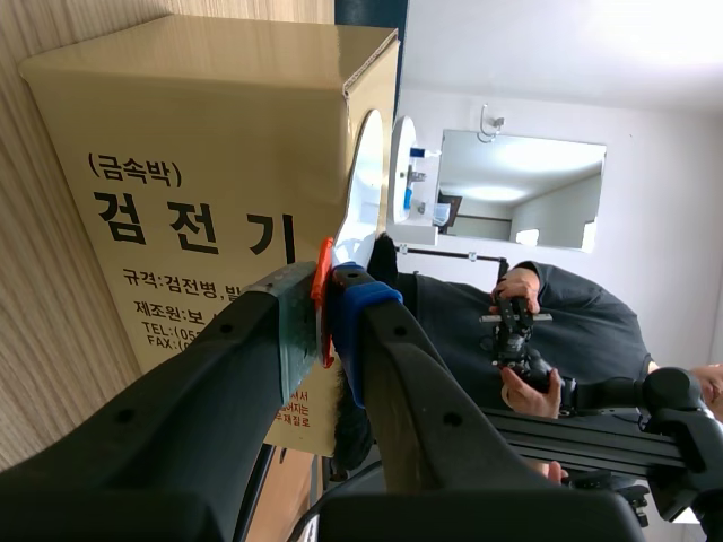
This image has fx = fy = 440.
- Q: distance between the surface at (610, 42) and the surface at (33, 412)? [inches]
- Looks like 93.7 in.
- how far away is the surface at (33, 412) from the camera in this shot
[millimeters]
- About 162 mm.
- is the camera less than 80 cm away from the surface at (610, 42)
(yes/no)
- No.
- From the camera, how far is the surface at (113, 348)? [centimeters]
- I'd say 20.2 cm.
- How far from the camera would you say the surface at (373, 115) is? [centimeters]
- Around 15.1 cm.
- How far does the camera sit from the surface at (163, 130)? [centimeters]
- The depth is 13.7 cm.
